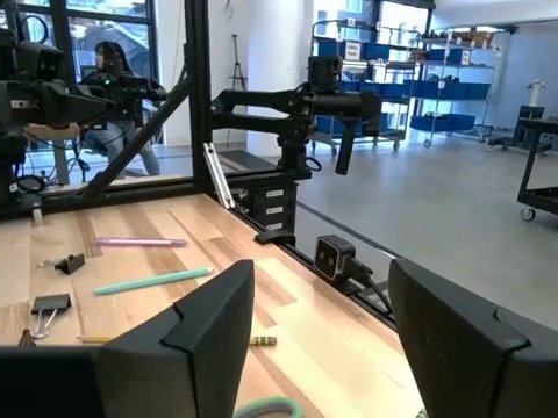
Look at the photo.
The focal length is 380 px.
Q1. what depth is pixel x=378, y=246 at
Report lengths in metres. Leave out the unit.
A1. 2.690

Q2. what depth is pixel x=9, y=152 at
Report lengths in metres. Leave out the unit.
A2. 0.618

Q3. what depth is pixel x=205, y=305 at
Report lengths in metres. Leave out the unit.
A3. 0.074

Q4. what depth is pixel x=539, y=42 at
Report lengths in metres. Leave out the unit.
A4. 4.819

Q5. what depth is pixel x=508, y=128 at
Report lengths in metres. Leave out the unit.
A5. 5.175

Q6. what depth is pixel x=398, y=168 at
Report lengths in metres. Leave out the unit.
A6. 4.755

